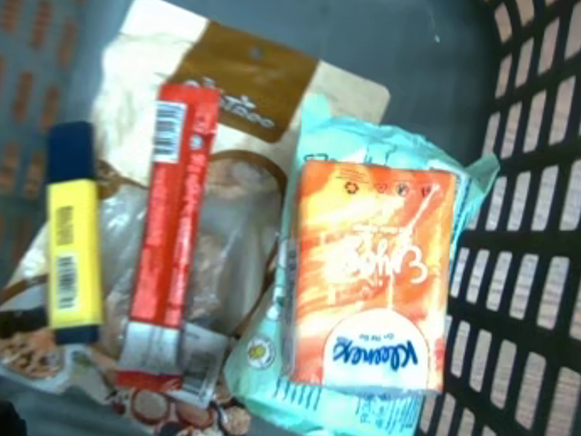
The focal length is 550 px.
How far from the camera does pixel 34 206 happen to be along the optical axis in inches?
11.88

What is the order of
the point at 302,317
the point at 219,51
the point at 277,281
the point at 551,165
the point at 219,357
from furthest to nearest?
the point at 219,51 > the point at 219,357 > the point at 551,165 > the point at 277,281 > the point at 302,317

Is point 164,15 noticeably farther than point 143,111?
Yes

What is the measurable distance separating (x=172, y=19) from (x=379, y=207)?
0.201 m

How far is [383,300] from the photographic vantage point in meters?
0.179

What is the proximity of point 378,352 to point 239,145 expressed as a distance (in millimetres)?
149

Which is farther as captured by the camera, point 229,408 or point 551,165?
point 229,408

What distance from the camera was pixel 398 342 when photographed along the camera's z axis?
17.8 centimetres

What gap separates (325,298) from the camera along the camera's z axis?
178mm

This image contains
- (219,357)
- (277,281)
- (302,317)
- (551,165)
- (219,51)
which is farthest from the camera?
(219,51)

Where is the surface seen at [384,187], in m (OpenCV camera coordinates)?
(0.031, -0.010, 0.182)

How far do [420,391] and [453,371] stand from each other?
9.1 centimetres

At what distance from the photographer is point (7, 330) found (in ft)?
0.928

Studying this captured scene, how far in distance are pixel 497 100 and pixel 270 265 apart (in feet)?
0.494

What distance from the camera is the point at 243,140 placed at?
291 millimetres

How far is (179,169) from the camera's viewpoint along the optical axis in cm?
28.4

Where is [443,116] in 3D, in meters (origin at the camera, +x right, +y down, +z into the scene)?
(0.088, -0.058, 0.313)

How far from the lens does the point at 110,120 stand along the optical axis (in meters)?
0.305

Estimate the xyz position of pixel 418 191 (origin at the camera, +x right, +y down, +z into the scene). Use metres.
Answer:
(0.043, -0.009, 0.183)

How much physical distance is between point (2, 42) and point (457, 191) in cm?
21.0

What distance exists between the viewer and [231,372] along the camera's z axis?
0.678 feet

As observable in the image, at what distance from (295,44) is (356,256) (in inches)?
7.10

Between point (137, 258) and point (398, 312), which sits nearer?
point (398, 312)
